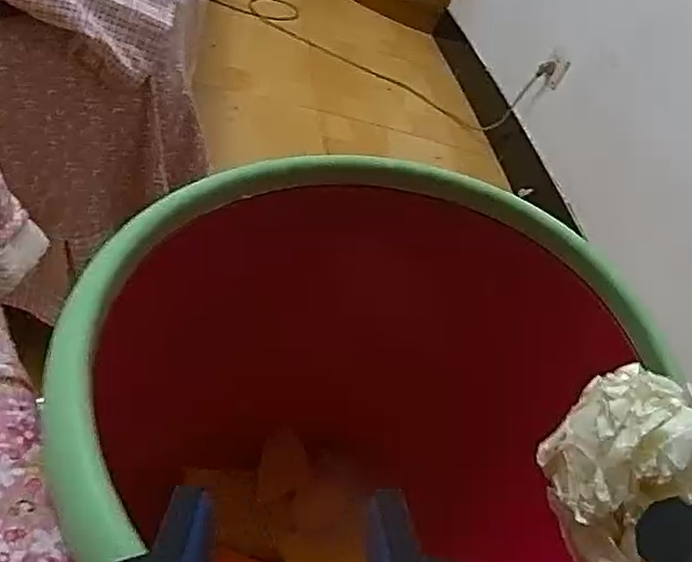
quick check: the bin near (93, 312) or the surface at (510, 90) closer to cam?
The bin near (93, 312).

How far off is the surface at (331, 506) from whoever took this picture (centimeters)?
40.9 cm.

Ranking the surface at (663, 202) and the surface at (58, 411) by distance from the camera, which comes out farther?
The surface at (663, 202).

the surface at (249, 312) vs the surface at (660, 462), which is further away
The surface at (249, 312).

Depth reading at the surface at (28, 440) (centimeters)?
17.4 cm.

